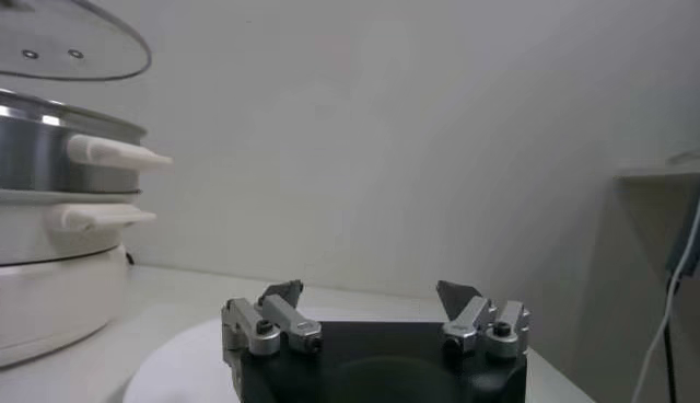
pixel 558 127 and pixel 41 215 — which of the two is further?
pixel 558 127

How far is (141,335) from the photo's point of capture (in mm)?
386

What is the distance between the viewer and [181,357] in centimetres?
30.5

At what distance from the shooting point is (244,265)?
26.45 inches

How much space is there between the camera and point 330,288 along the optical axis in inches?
26.56

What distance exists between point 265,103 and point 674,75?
79.2 centimetres

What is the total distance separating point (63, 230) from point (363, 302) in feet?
1.416

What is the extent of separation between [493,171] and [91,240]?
635 mm

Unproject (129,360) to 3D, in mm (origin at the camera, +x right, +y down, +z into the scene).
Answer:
(-212, 148, 334)

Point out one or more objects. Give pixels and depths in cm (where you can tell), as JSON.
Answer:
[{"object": "steamer", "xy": [44, 153], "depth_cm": 29.3}, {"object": "cover", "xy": [65, 42]}]

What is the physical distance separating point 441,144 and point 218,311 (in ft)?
1.563

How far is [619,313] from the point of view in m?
0.722

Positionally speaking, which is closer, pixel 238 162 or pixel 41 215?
pixel 41 215

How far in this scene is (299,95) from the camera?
0.659m

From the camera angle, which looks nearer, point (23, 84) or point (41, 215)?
point (41, 215)

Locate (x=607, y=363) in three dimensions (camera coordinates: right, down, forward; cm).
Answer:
(51.8, 32.6, 72.5)

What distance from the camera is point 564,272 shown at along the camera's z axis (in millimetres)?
711

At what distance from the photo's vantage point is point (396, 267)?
68.9 cm
